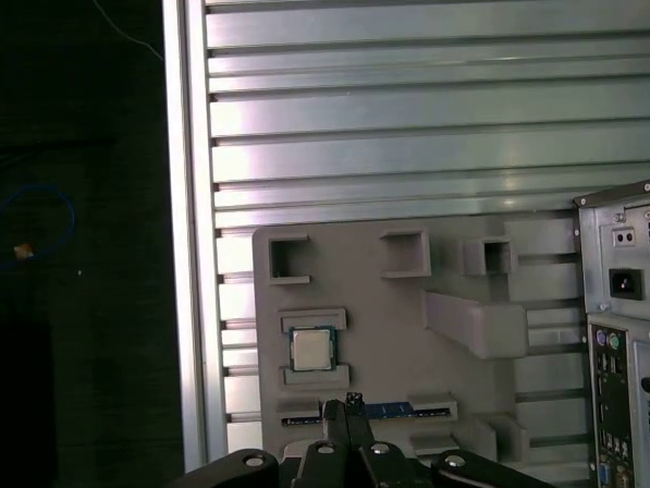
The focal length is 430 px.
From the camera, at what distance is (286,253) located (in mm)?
371

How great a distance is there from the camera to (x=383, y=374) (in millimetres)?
368

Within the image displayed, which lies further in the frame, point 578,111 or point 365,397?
point 578,111

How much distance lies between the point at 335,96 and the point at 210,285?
0.201 metres

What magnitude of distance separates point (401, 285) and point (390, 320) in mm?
31

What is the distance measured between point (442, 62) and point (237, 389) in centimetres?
34.3

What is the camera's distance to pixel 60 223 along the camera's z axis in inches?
47.64

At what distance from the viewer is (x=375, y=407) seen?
35.9cm

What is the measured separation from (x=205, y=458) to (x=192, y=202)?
0.741 feet

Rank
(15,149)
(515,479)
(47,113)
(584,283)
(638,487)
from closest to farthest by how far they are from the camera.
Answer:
(515,479), (638,487), (584,283), (15,149), (47,113)

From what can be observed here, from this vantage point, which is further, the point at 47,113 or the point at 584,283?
the point at 47,113

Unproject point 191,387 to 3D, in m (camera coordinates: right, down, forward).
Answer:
(-0.116, 0.124, 0.368)

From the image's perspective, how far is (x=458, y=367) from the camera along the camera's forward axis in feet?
1.214

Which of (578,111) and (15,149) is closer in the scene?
(578,111)

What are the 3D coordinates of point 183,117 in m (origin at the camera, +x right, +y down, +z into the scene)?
(-0.125, -0.112, 0.379)

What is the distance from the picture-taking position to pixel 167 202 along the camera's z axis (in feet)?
4.013

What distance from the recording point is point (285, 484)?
106mm

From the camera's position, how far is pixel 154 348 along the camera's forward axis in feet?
3.941

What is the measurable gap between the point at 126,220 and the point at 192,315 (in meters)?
0.967

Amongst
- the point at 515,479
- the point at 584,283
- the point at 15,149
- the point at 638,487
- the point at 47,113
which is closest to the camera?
the point at 515,479

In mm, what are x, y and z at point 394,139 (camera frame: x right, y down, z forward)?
(62, -92, 385)

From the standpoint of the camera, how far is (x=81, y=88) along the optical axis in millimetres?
1228

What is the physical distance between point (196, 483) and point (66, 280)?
1314 millimetres
